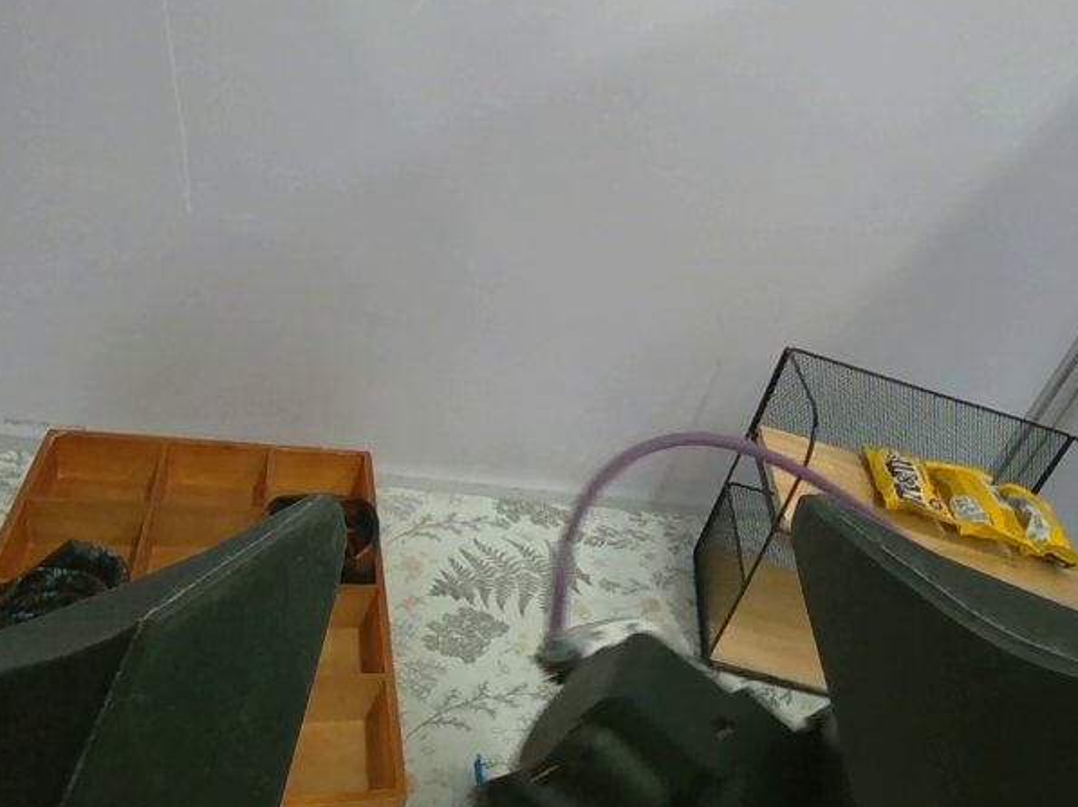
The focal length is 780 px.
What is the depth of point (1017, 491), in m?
0.718
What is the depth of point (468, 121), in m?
0.629
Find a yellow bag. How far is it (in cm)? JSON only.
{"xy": [1039, 522], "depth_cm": 66.2}
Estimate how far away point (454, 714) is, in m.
0.567
